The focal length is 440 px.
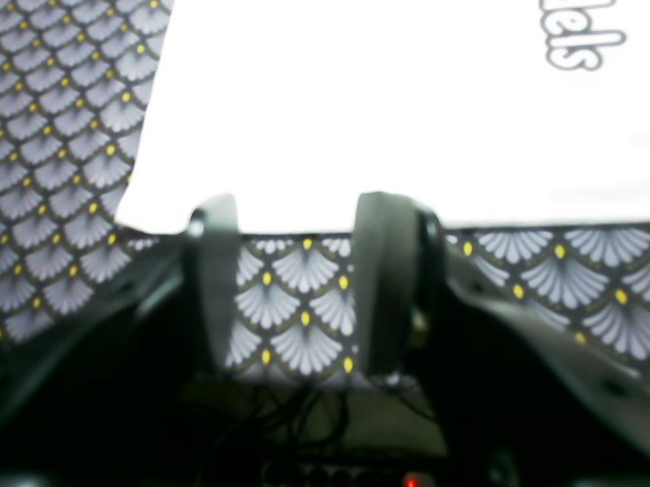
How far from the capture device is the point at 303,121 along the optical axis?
0.828 ft

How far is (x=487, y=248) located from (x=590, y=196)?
53mm

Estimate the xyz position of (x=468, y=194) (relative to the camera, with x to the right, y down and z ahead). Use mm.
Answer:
(70, -24, 219)

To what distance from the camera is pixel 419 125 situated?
0.237m

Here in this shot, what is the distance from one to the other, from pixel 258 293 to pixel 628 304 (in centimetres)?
16.5

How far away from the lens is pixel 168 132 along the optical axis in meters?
0.267

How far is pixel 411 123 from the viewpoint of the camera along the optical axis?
23.9 cm

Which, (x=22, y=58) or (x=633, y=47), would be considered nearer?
(x=633, y=47)

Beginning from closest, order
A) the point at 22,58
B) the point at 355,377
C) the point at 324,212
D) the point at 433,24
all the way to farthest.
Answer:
1. the point at 355,377
2. the point at 324,212
3. the point at 433,24
4. the point at 22,58

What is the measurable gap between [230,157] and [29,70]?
194 millimetres

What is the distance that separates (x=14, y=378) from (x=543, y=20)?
28.7 cm

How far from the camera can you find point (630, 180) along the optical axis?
20.8cm

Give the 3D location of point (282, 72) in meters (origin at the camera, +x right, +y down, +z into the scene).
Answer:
(-0.026, -0.105, 0.268)

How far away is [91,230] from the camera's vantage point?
0.823 ft

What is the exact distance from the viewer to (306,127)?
251mm

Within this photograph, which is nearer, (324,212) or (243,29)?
(324,212)

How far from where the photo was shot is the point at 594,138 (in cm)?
21.8

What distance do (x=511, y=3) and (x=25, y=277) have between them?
32.4 cm

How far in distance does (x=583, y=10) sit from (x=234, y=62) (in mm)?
202

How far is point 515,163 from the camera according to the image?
220 millimetres

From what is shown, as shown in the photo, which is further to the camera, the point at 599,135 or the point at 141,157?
the point at 141,157

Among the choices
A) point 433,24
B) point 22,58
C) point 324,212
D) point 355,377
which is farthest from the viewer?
point 22,58

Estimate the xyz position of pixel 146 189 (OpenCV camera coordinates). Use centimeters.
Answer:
(-10.7, -3.2, 25.4)
